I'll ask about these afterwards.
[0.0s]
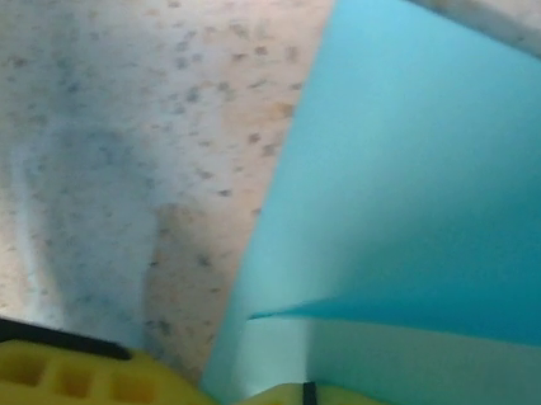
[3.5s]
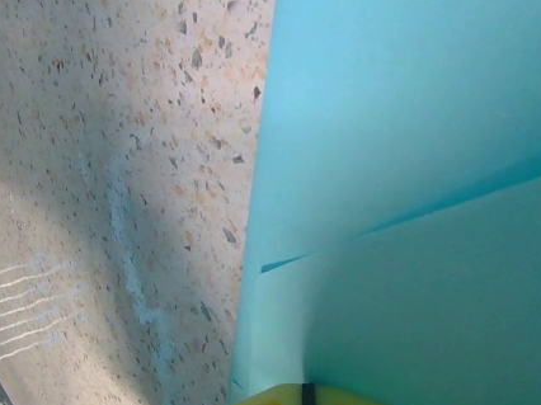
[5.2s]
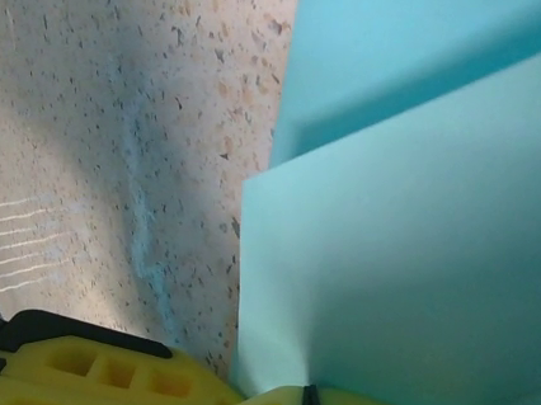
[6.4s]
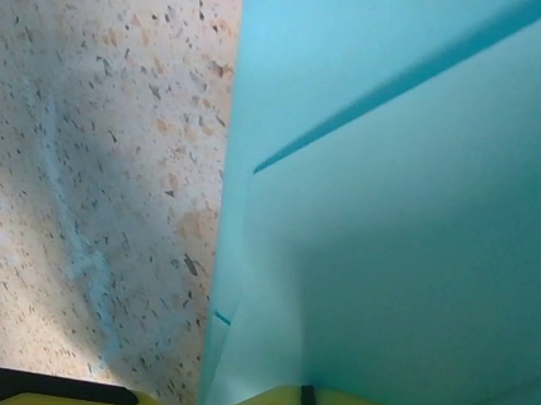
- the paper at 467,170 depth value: 5.7 centimeters
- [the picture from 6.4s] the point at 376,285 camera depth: 7.2 centimeters
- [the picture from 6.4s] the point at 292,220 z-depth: 8.0 centimeters
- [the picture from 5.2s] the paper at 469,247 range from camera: 5.9 centimeters
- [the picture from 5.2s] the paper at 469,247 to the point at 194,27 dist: 7.7 centimeters
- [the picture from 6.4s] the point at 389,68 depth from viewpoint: 6.1 centimeters
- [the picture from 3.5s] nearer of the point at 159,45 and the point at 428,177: the point at 428,177
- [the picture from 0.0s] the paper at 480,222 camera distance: 6.7 centimeters
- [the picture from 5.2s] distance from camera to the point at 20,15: 22.3 centimeters
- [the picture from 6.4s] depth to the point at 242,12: 7.6 centimeters
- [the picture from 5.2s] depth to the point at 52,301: 30.2 centimeters
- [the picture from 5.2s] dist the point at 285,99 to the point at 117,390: 7.3 centimeters
